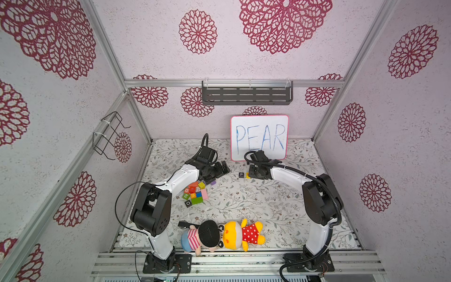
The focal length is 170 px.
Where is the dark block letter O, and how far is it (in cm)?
(188, 203), 92.4 cm
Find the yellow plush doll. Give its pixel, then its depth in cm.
(235, 235), 76.1 cm
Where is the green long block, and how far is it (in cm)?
(197, 200), 94.5 cm
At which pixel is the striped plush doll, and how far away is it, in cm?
(207, 236), 74.3 cm
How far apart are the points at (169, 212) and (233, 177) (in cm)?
57.4
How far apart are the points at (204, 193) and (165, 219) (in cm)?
46.3
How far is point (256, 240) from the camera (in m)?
0.77
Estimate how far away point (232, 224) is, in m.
0.80
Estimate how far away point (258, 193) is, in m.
0.98
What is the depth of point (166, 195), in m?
0.48
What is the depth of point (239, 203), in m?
0.94
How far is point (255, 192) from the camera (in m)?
0.98
